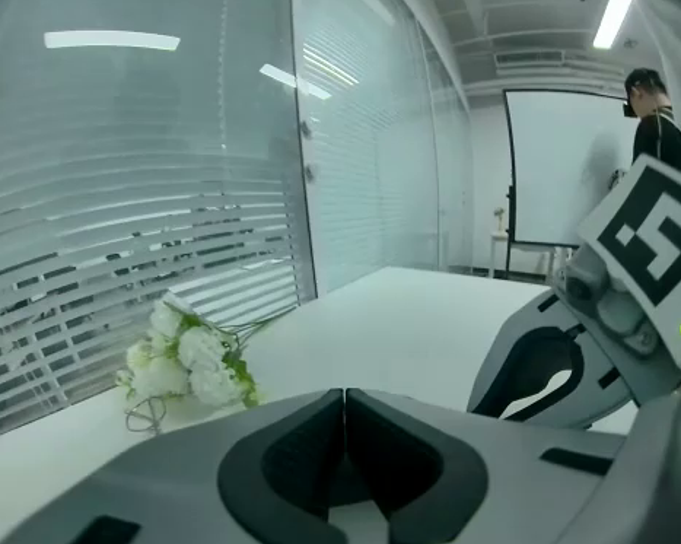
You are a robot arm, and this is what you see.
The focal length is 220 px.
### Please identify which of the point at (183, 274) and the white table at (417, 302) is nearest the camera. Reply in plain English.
Of the point at (183, 274) and the white table at (417, 302), the lower depth value goes to the point at (183, 274).

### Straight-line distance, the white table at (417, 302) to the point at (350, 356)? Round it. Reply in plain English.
As the crow flies, the white table at (417, 302) to the point at (350, 356) is 24cm.

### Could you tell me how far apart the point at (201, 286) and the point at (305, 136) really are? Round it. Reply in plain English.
The 3D distance between the point at (201, 286) and the point at (305, 136) comes to 41cm.

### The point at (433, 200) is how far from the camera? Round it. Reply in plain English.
From the lens, the point at (433, 200) is about 129cm away.

